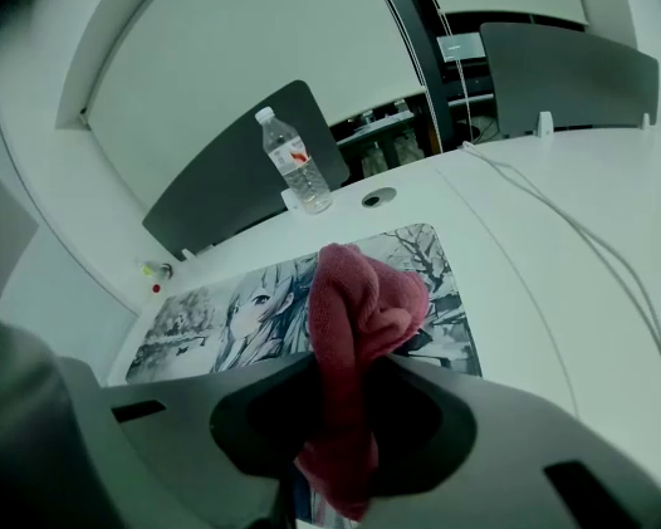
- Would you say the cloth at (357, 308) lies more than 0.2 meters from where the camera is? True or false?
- False.
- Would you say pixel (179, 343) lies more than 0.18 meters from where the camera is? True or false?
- True.
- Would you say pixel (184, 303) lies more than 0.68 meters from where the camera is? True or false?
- False.
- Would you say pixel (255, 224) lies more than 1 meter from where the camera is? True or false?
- False.
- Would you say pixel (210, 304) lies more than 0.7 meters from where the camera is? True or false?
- False.
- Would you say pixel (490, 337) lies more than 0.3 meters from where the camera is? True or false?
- False.
